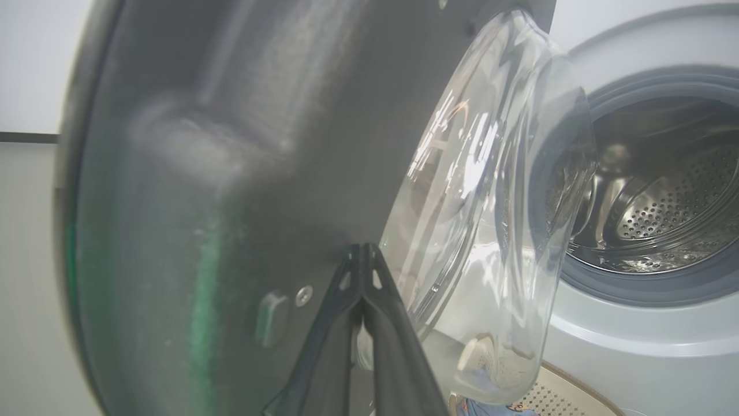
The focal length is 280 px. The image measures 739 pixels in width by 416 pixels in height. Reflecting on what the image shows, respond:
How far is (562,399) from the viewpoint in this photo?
494mm

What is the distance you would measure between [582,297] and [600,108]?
0.288 metres

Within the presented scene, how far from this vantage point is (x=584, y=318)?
44.9 cm

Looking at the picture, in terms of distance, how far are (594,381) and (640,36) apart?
518mm

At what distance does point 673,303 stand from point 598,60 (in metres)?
0.348

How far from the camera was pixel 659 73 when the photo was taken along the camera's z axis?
306mm

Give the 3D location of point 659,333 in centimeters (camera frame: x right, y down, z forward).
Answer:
(42.5, 19.3, 39.8)

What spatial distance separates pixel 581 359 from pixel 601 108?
1.324 feet

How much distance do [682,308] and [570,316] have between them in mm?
142

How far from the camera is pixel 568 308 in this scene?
459 millimetres

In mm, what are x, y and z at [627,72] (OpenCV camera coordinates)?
(302, -150, 322)

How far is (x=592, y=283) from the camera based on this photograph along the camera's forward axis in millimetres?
436

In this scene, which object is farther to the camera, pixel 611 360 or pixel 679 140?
pixel 611 360

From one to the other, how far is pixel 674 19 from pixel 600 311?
39.7 cm

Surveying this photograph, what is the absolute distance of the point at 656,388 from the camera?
1.345 feet

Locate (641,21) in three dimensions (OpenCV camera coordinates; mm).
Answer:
(300, -197, 297)

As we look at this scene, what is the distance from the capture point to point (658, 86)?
0.312m

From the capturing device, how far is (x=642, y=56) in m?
0.309

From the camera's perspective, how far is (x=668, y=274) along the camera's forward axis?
390 millimetres
